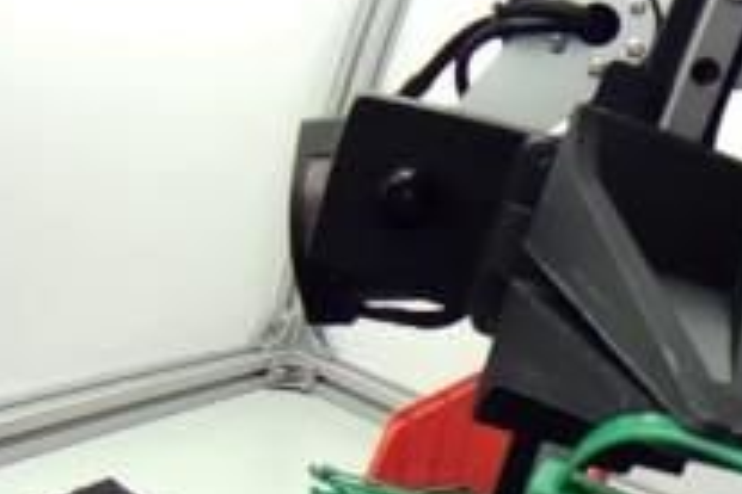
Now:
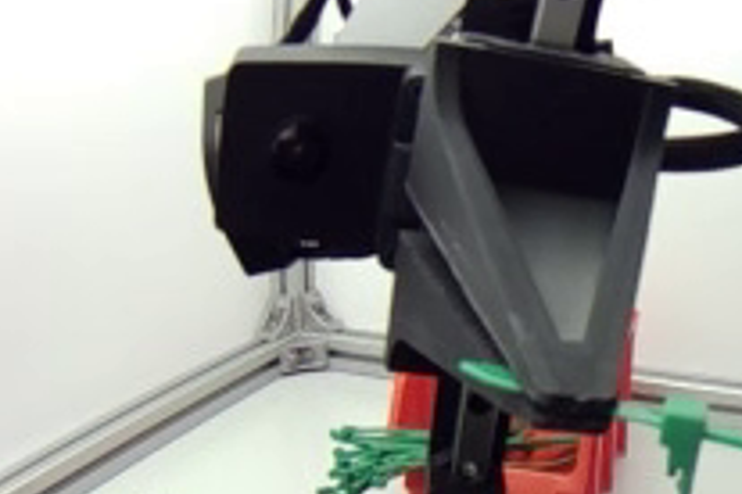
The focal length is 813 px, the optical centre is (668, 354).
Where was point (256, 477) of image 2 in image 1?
[222, 484]
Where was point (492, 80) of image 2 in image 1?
moved
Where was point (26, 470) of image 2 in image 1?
[1, 411]
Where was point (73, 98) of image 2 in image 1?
[140, 62]
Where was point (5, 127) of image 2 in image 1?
[68, 70]
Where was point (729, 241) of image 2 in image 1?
hidden
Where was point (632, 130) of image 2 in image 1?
moved
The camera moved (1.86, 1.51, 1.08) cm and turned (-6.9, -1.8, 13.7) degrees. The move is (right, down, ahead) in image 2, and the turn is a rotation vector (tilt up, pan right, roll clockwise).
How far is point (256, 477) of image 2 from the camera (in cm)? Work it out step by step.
In image 1: (222, 484)
Lens distortion: too large to triangulate
Depth by eye ≈ 61.0 cm
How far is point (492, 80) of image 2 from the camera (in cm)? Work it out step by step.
In image 1: it moved, so can't triangulate
Depth by eye ≈ 14.7 cm
